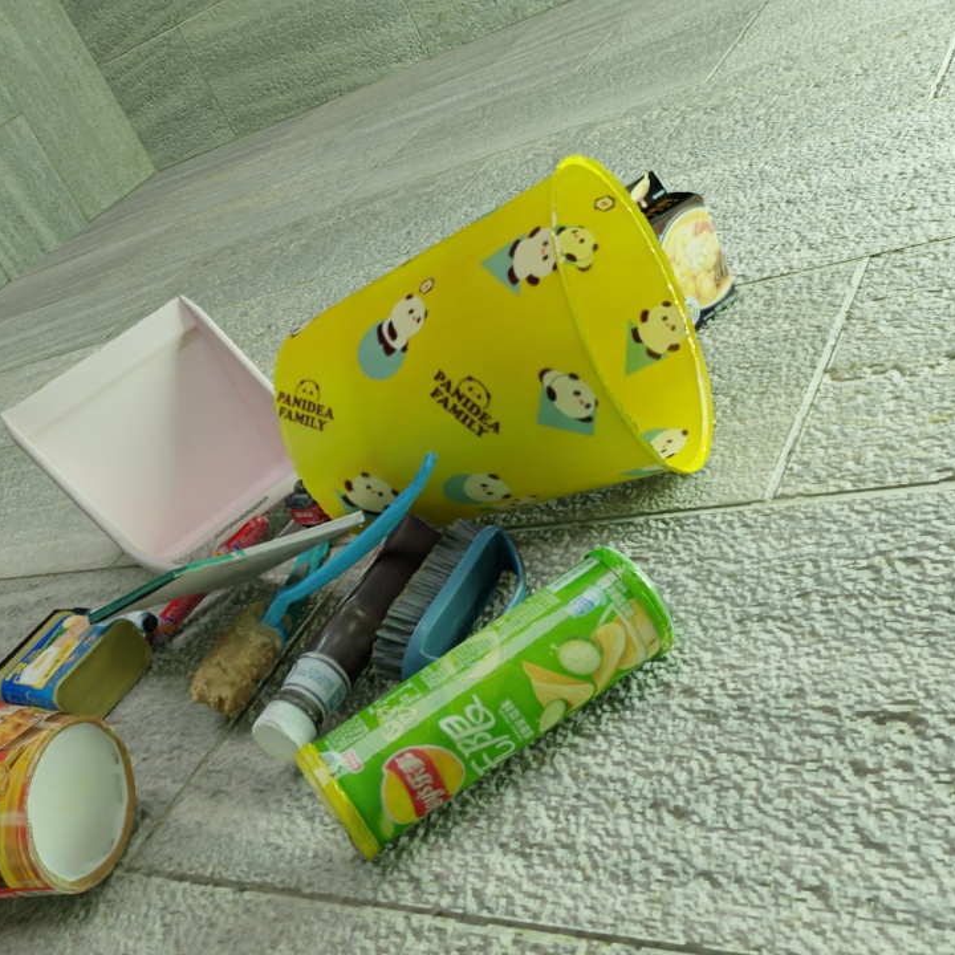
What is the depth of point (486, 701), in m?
0.647
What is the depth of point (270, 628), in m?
0.807
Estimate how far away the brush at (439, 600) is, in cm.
79.4
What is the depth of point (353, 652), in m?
0.791
